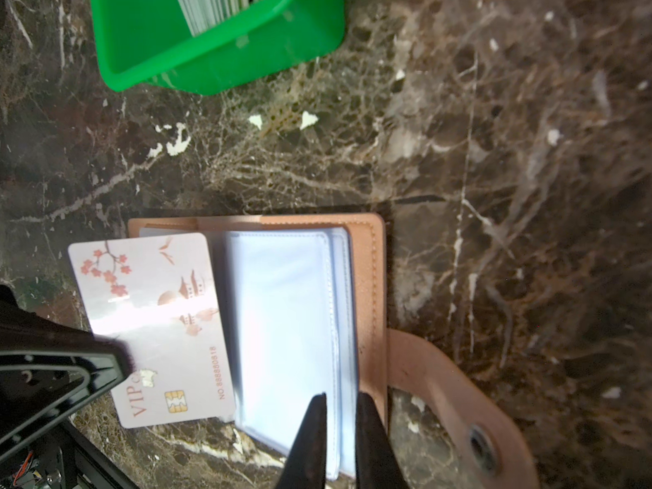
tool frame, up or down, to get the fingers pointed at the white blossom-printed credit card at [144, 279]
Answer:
Go up.
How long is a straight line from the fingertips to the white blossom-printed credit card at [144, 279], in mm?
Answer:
94 millimeters away.
